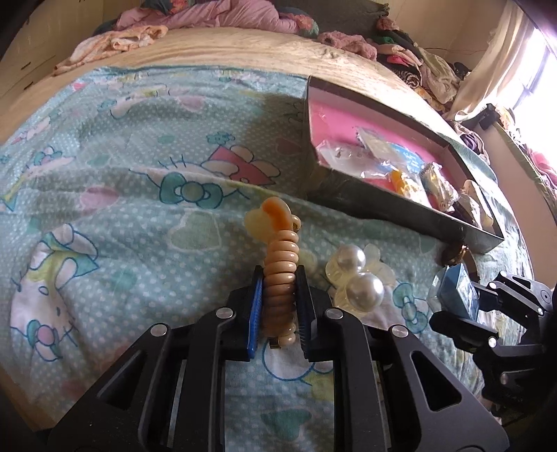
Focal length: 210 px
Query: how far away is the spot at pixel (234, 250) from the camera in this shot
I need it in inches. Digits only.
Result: 4.9
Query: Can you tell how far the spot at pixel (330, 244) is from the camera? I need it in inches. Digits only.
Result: 5.7
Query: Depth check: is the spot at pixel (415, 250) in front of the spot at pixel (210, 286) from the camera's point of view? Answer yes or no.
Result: No
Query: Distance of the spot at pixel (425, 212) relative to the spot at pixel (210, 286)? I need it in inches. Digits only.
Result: 6.5
